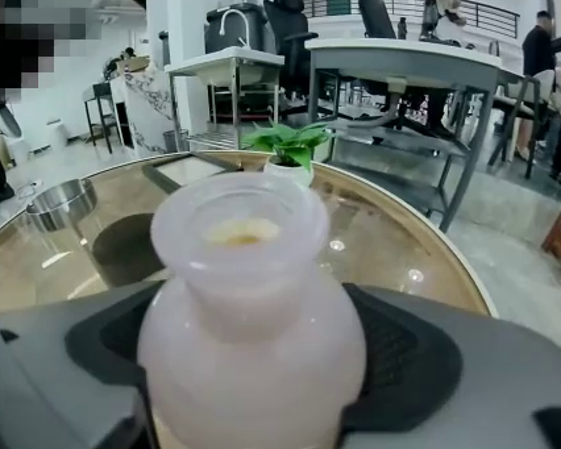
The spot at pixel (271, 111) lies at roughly 150.8 centimeters from the camera.
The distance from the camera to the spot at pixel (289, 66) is 101.8 centimeters.
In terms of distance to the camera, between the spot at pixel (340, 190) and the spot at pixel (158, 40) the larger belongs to the spot at pixel (158, 40).
